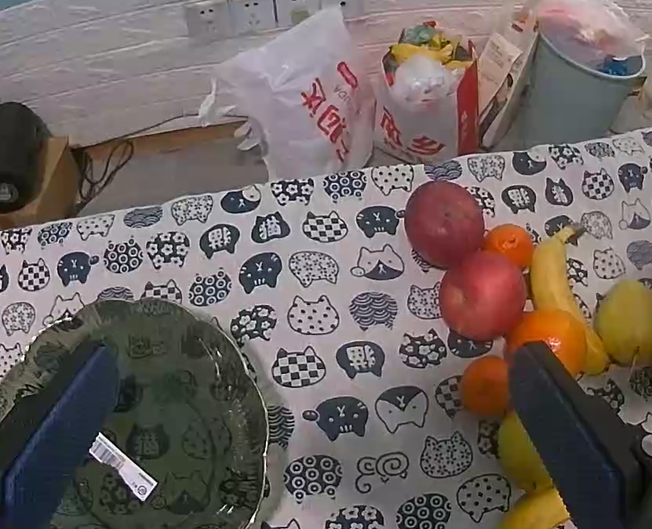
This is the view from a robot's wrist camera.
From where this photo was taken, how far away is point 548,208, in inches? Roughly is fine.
18 in, roughly.

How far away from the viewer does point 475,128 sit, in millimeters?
Around 890 mm.

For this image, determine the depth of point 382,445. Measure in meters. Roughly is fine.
It's about 0.34 m away.

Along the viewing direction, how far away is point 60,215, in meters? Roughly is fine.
Estimated at 0.90 m.

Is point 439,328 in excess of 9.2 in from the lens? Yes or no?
Yes.

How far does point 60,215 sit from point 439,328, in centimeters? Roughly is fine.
It comes to 83 cm.

